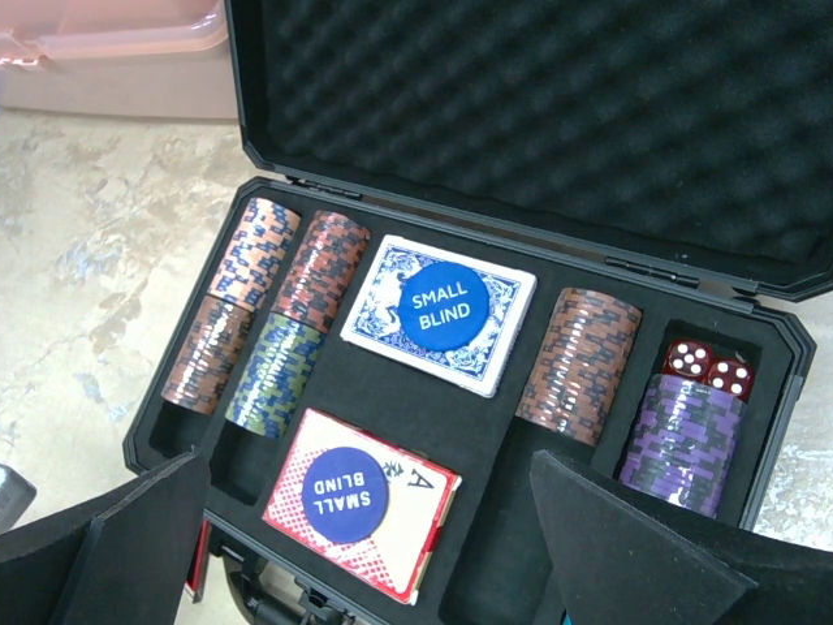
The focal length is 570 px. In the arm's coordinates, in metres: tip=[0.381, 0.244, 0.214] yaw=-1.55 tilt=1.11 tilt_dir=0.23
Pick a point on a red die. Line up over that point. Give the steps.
Red die: pixel (687, 361)
Going straight down, the gripper lands at: (485, 483)
Offset right in the image ≈ 0.098 m
Offset up in the image ≈ 0.052 m
Image right, in the arm's axes = (cos(yaw), sin(yaw)) = (cos(-1.55), sin(-1.55)) = (0.021, -1.000)
Image up, in the arm's axes = (-sin(yaw), cos(yaw)) = (1.000, 0.021)
Move = offset right · image right + offset up · image up = 0.098 · (0.021, -1.000) + 0.052 · (1.000, 0.021) = (0.054, -0.097) m
New position = tip + move = (0.381, 0.244) + (0.054, -0.097) = (0.435, 0.147) m
Length of the move = √(0.054² + (-0.097)²) = 0.111 m
Lined up to begin with (within 0.02 m)? 0.111 ≥ 0.02, so no
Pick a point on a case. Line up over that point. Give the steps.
Case: pixel (646, 150)
Going straight down, the gripper lands at: (485, 483)
Offset right in the image ≈ 0.093 m
Offset up in the image ≈ 0.147 m
Image right, in the arm's axes = (cos(yaw), sin(yaw)) = (cos(-1.55), sin(-1.55)) = (0.021, -1.000)
Image up, in the arm's axes = (-sin(yaw), cos(yaw)) = (1.000, 0.021)
Move = offset right · image right + offset up · image up = 0.093 · (0.021, -1.000) + 0.147 · (1.000, 0.021) = (0.149, -0.090) m
New position = tip + move = (0.381, 0.244) + (0.149, -0.090) = (0.530, 0.154) m
Length of the move = √(0.149² + (-0.090)²) = 0.174 m
Lined up to begin with (within 0.02 m)? 0.174 ≥ 0.02, so no
